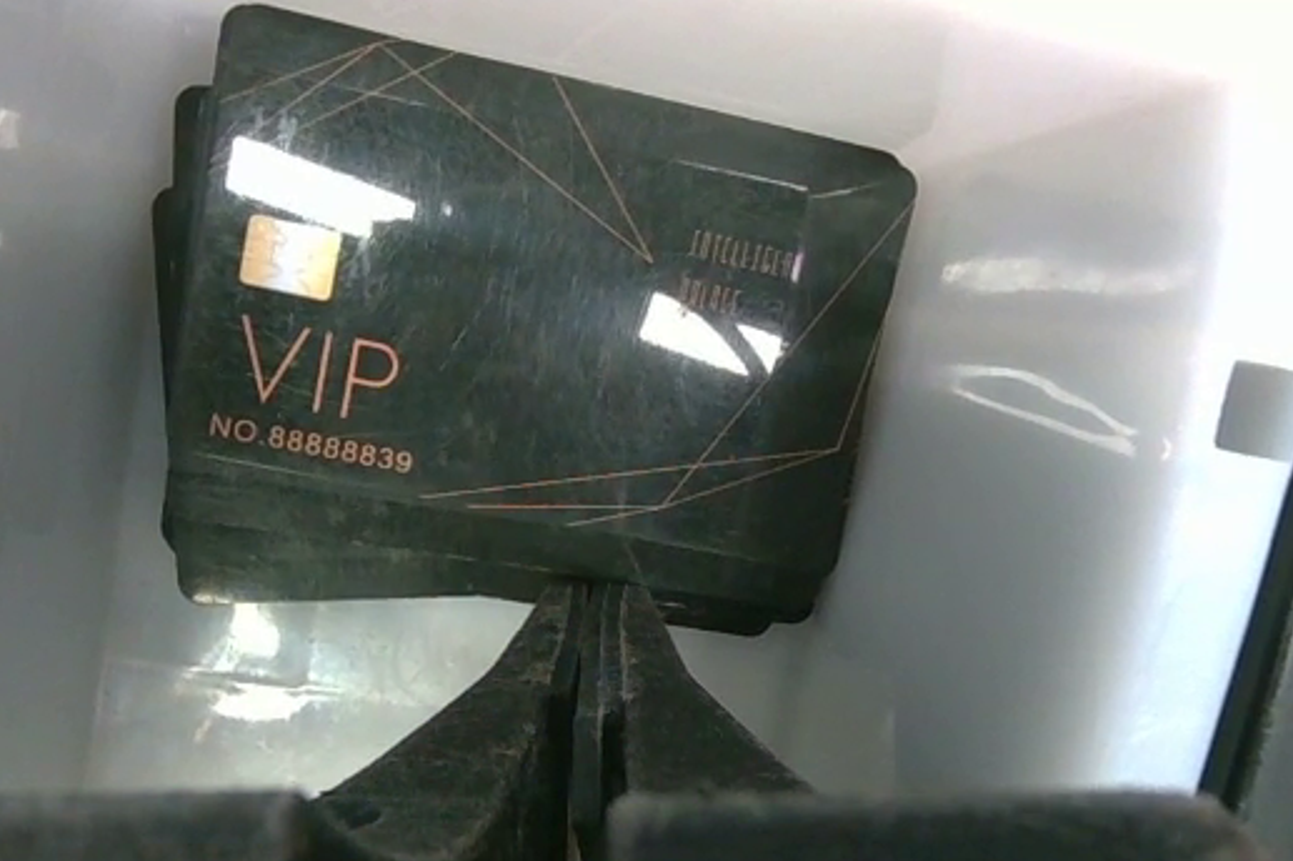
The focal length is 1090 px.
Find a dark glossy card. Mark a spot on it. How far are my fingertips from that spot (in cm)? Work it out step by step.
Where the fingertips would meet: at (596, 604), depth ≈ 14.9 cm
Dark glossy card: at (538, 281), depth ≈ 13.8 cm
Ahead = object depth - fingertip depth = 13.8 - 14.9 = -1.1 cm
Right of the fingertips ≈ -0.7 cm
Down from the fingertips ≈ -4.2 cm
Total distance = sqrt(ahead^2 + right^2 + down^2) = sqrt((-1.1)^2 + (-0.7)^2 + (-4.2)^2) = 4.4 cm
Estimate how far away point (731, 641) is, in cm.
16.0
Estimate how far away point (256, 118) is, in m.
0.129
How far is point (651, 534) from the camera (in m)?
0.146
